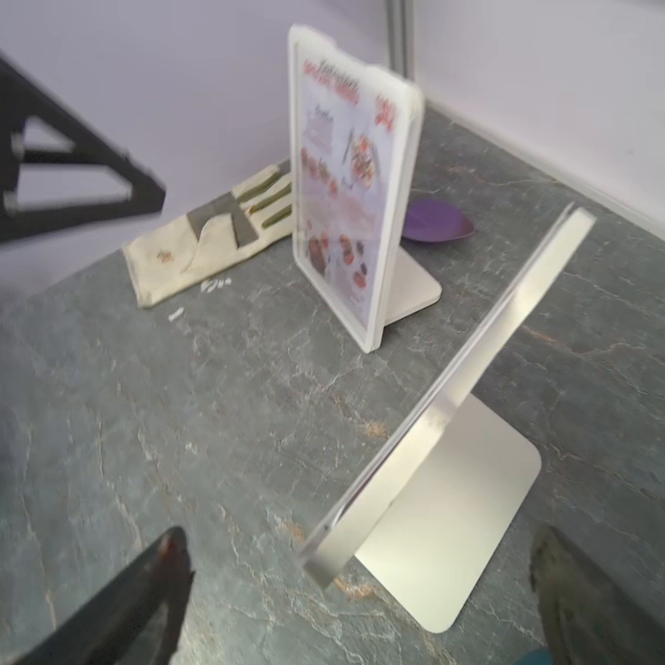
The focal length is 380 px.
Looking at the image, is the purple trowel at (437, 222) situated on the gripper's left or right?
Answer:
right
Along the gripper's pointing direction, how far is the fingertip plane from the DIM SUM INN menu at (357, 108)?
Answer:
roughly 9.6 inches
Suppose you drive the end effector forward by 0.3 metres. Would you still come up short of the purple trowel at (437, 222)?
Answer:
yes
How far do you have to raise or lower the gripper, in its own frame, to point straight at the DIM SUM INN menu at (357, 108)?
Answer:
3.9 inches up
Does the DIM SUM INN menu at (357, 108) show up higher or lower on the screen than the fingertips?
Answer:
higher
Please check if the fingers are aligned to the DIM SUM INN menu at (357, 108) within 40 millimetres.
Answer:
no
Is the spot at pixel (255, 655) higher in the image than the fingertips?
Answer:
no
